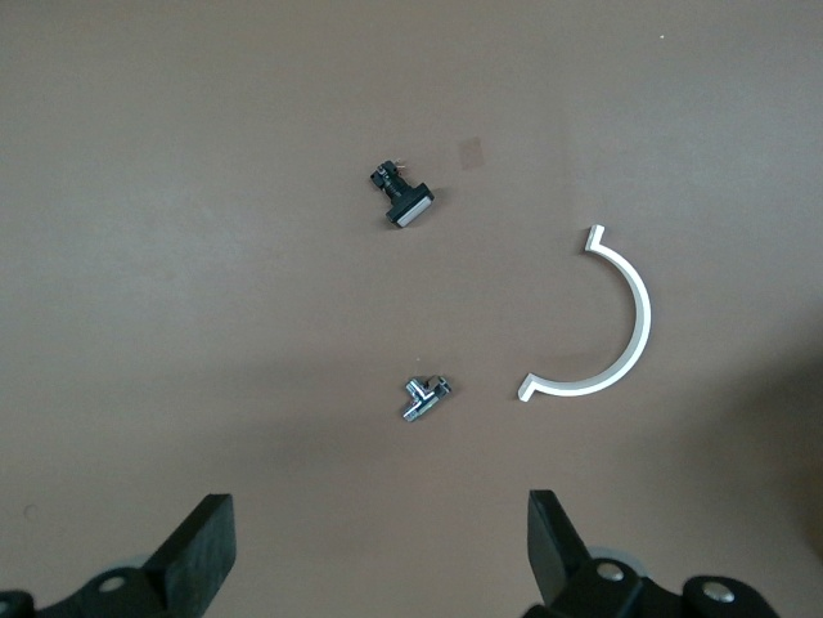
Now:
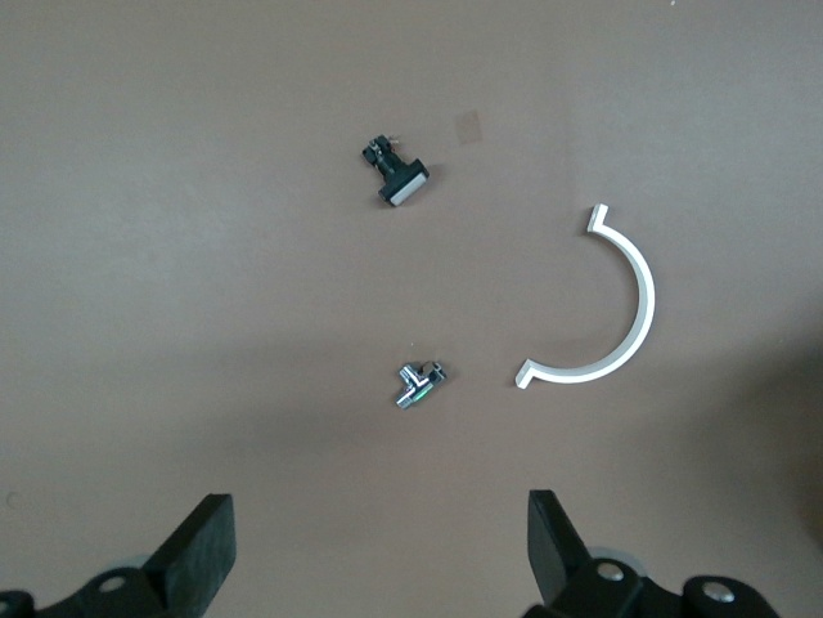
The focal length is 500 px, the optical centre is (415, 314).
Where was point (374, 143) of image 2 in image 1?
[382, 168]
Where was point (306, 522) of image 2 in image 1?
[315, 533]
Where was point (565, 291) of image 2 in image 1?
[564, 308]
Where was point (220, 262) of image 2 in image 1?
[234, 280]
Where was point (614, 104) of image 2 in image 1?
[608, 131]
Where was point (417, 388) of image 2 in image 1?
[423, 401]
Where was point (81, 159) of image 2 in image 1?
[104, 183]
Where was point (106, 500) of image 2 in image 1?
[120, 512]
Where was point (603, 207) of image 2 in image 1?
[600, 228]
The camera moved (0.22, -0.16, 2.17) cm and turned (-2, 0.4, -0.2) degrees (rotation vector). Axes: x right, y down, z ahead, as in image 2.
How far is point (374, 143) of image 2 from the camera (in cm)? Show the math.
Same point in image 1: (382, 168)
Lens distortion: small
Without the rotation = (382, 168) rotated by (2, -0.4, 0.2) degrees = (379, 149)
Shift in y = 149 − 143 = 6 px, too small to triangulate
Depth ≈ 47.7 cm
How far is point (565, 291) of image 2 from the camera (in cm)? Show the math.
Same point in image 1: (564, 308)
Lens distortion: small
Without the rotation = (564, 308) rotated by (2, -0.4, 0.2) degrees = (560, 291)
Shift in x = 560 − 565 = -5 px, too small to triangulate
Depth ≈ 49.7 cm
